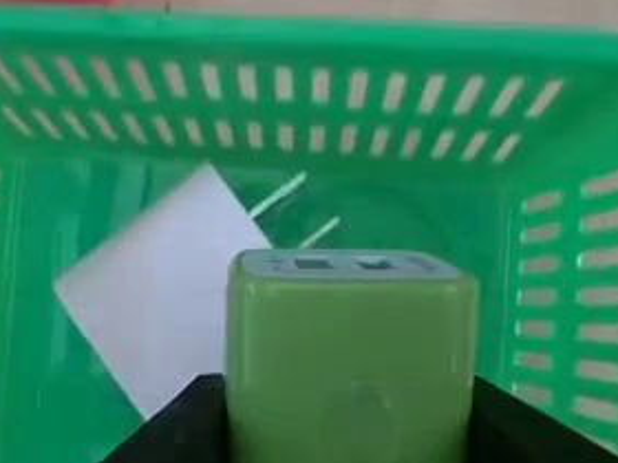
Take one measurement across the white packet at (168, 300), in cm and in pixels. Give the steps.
Actual size: about 4.1 cm
Endpoints: (98, 353), (261, 232)
Size in the image = sqrt((261 - 98)^2 + (353 - 232)^2) = 203 px
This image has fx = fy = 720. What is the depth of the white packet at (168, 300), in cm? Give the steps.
Depth = focal length * actual size / size in the image = 720 * 4.1 / 203 = 14.5 cm
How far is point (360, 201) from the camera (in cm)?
17.4
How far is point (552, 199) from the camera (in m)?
0.15
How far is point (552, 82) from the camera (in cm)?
12.5
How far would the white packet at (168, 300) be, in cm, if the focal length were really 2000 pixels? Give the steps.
Depth = focal length * actual size / size in the image = 2000 * 4.1 / 203 = 40.4 cm
